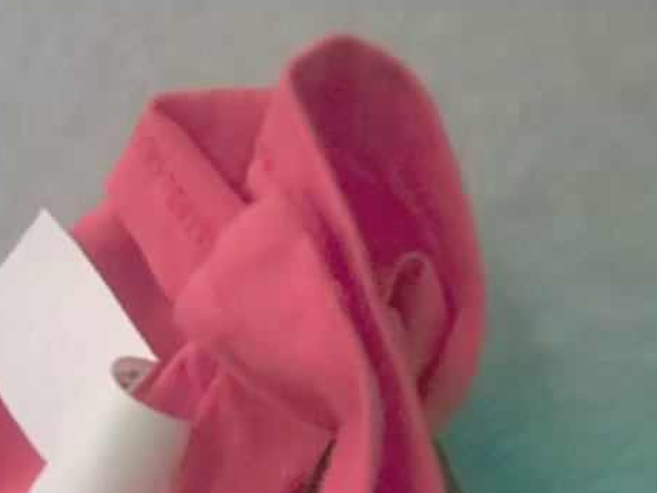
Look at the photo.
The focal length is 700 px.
Camera distance of point [54, 37] in centimetres? Leave out the unit.
=> 21.2
Measured from the camera, is point [522, 12] farther than point [502, 315]? Yes or no?
=> yes
Estimate depth: point [71, 140]. Report lengths in centimetres. Leave out the unit.
=> 18.8
Estimate the camera's range to point [530, 364]. Report lengths in centimetres. Leave out the unit.
=> 11.7
